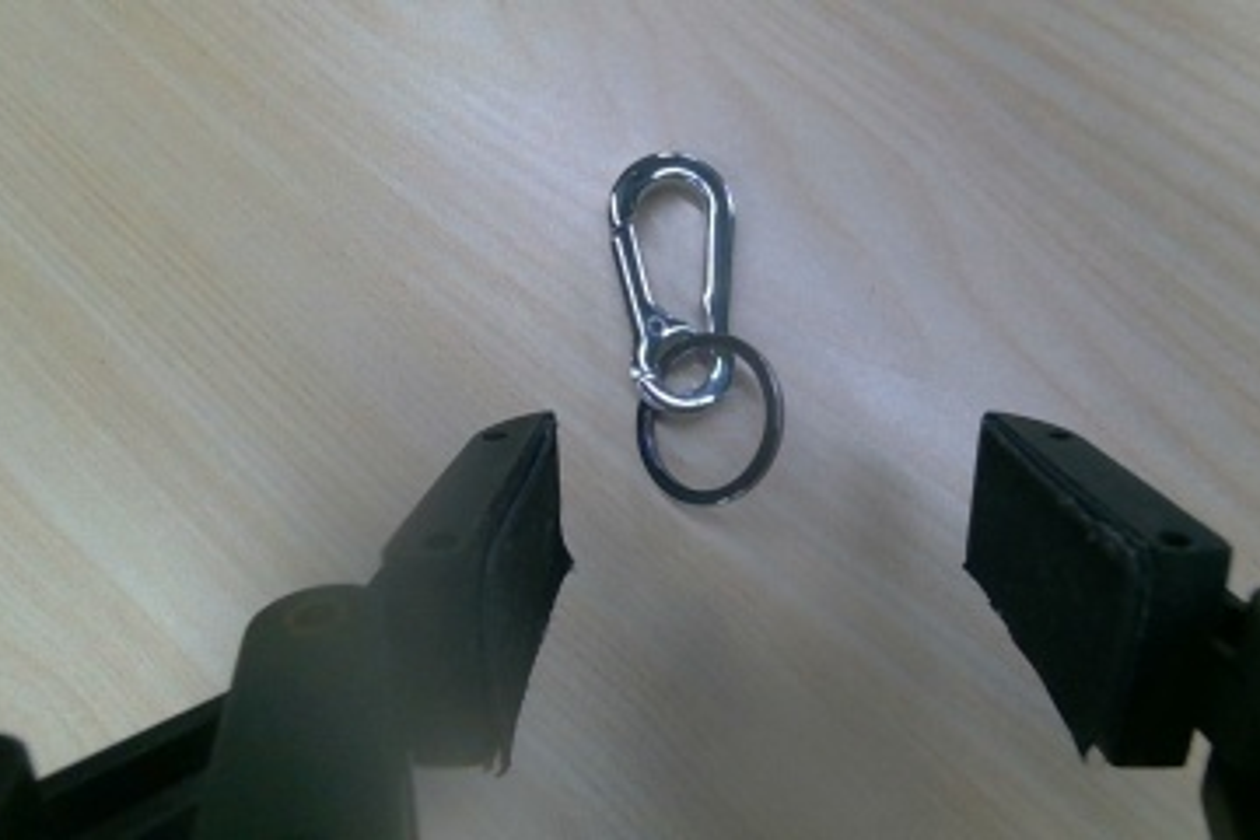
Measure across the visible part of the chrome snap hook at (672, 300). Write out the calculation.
Actual span ≈ 4.9 cm
Edges: (672, 155), (672, 411)
Apparent span = 411 - 155 = 256 px
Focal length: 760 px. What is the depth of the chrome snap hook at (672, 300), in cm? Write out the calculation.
Depth = focal length · actual span / apparent span = 760 · 4.9 / 256 = 14.5 cm
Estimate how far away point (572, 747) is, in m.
0.14
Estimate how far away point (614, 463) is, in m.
0.14
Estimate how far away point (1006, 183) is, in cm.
14.4
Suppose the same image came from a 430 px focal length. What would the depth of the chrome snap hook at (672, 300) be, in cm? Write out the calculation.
Depth = focal length · actual span / apparent span = 430 · 4.9 / 256 = 8.2 cm
